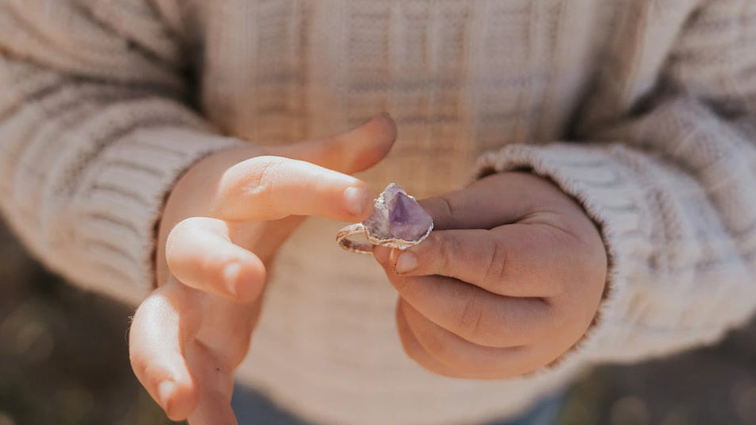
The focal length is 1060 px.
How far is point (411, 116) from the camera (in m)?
0.421
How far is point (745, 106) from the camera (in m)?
0.421
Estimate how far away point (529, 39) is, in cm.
41.3
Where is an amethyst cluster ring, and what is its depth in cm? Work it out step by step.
Location: (389, 223)
Opposite edges: (339, 244), (424, 210)
Apparent span = √((424 - 339)² + (244 - 210)²) = 92 px
Actual span ≈ 2.7 cm
Depth = focal length · actual span / apparent span = 1060 · 2.7 / 92 = 31.1 cm
